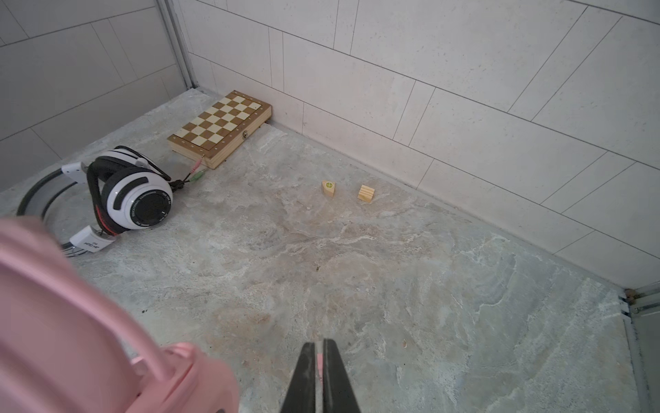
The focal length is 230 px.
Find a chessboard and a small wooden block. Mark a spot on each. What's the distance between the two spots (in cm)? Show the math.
Chessboard: pixel (216, 132), depth ≈ 54.4 cm
Small wooden block: pixel (365, 195), depth ≈ 50.3 cm
Difference across the image ≈ 37.0 cm
Depth difference = 54.4 - 50.3 = 4.1 cm
Total distance = √(difference across the image² + depth difference²) = √(37.0² + 4.1²) = 37.2 cm
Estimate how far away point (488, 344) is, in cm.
37.4
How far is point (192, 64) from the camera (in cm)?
68.9
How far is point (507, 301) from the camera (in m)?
0.416
